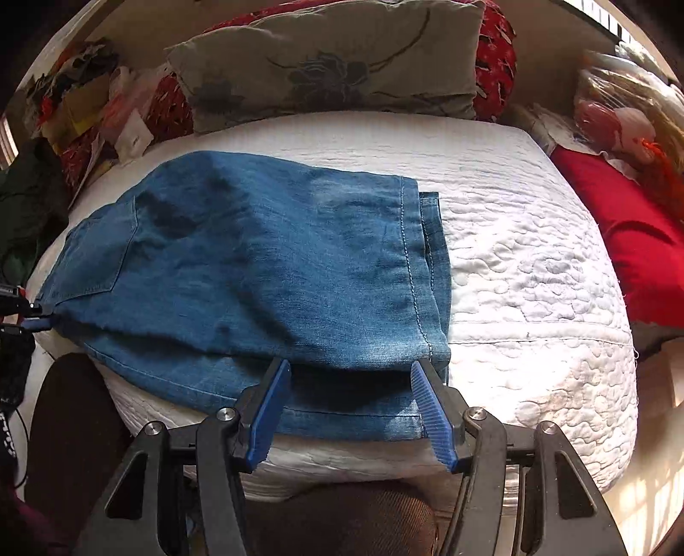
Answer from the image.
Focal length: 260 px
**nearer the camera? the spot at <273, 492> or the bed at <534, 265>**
The spot at <273, 492>

